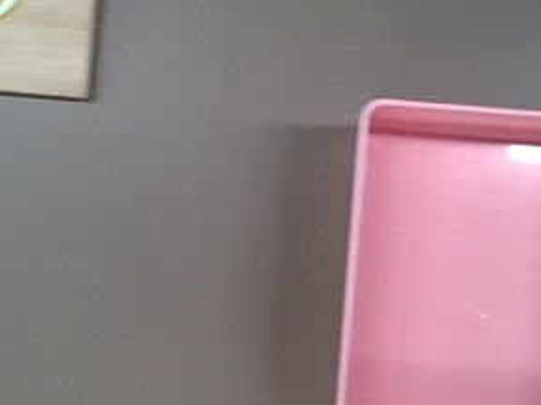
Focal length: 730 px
Range to pixel (44,113)? Tell me briefly.
Looks like 589 mm.
How far is pixel (310,104) located from pixel (240,91)? Tell me briefly.
They're about 57 mm apart.
Not the pixel distance, the real one: how far is pixel (330,277) from pixel (44,113)? Tell me briefly.
It comes to 266 mm.
Can you tell if pixel (310,104) is more than 200 mm away from the camera? Write 1 for yes and 0 for no.
1
How far does the camera sit from pixel (406,12)? Tell me briefly.
Maybe 588 mm.
